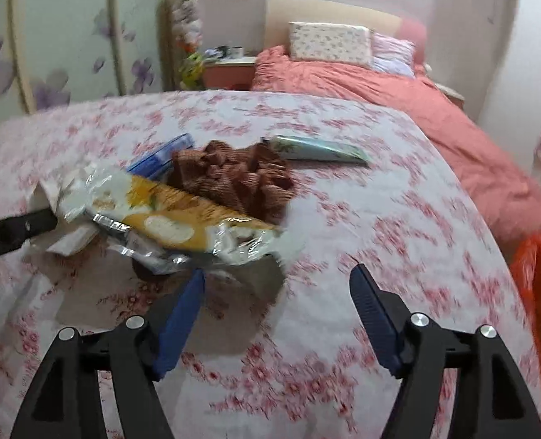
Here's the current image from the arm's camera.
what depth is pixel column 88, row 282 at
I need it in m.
About 0.145 m.
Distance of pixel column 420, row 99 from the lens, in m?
Close to 1.290 m.
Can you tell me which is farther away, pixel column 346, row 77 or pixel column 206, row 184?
pixel column 346, row 77
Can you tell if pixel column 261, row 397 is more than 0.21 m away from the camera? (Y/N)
N.
